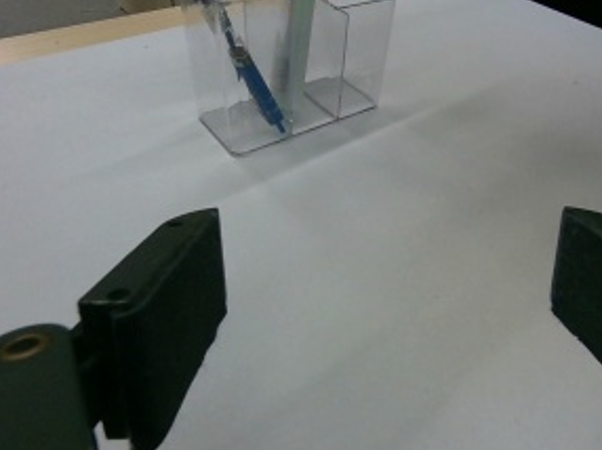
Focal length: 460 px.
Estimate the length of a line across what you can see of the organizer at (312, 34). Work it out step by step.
Actual size ≈ 13.2 cm
Edge pixels: (192, 62), (388, 34)
Size in pixels = sqrt((388 - 192)^2 + (62 - 34)^2) = 198 px
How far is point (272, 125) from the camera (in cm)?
30.2
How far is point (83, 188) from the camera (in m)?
0.267
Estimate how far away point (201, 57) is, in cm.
27.9
